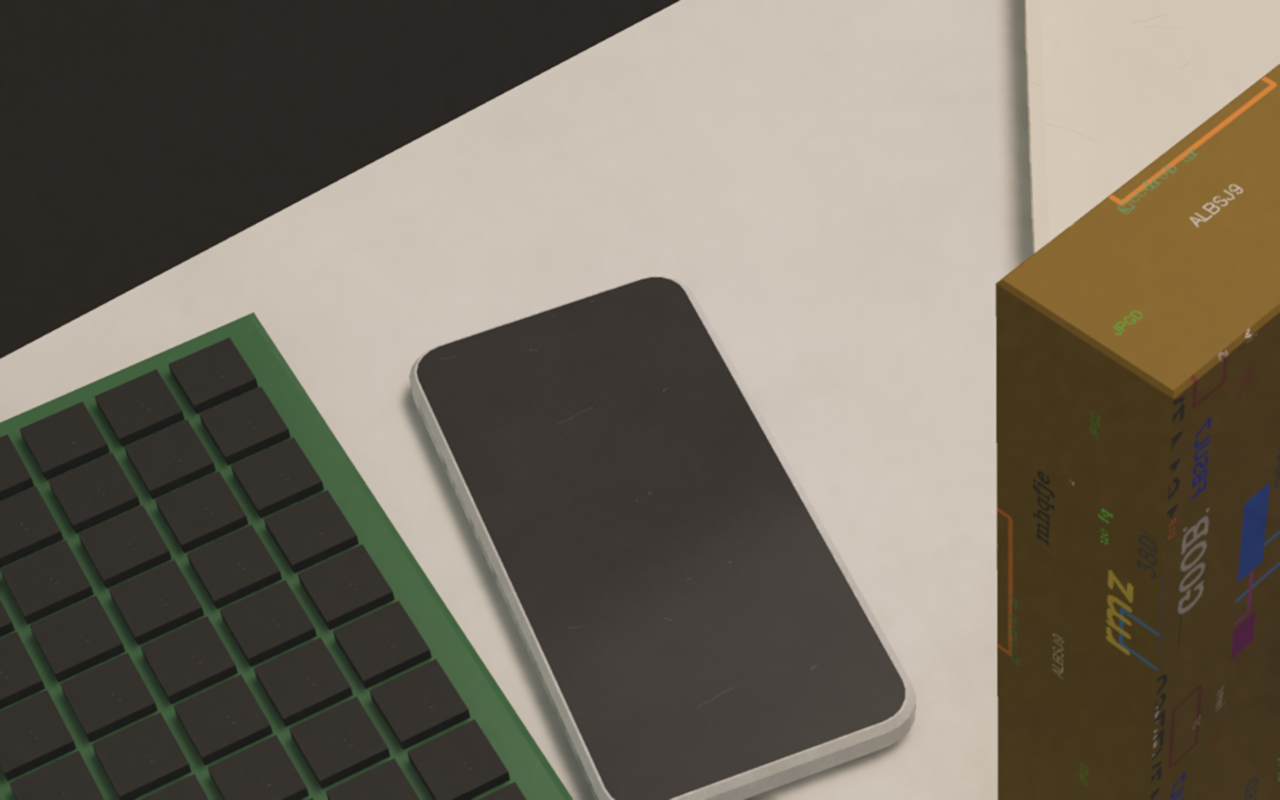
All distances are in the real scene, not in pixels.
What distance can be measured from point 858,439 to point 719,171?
9.9 cm

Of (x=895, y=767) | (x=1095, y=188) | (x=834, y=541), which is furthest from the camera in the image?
(x=1095, y=188)

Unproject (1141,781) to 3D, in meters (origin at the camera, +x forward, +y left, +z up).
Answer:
(0.563, -0.092, -0.070)

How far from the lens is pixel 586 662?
2.202ft

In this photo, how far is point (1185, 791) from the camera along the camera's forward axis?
575mm

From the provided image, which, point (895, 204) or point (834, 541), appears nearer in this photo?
point (834, 541)

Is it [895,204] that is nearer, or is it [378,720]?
[378,720]

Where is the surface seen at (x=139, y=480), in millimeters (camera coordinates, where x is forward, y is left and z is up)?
(711, 116, -19)

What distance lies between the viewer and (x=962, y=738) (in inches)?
25.93

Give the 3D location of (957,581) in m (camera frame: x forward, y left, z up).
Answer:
(0.688, -0.071, -0.041)

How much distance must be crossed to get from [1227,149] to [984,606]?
0.611 ft

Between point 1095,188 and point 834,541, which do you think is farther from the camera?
point 1095,188

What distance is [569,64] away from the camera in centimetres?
81.7

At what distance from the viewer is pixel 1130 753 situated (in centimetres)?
56.0

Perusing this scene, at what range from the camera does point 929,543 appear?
2.283 ft

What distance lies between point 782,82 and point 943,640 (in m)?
0.189

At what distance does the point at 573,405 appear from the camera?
2.371 feet

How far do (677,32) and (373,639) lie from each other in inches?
8.83

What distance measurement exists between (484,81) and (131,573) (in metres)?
0.350

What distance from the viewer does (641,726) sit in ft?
2.159

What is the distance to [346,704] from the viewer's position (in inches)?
25.91

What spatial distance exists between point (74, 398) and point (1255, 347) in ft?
1.087

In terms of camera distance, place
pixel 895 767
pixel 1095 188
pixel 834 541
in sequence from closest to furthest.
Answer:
pixel 895 767 < pixel 834 541 < pixel 1095 188
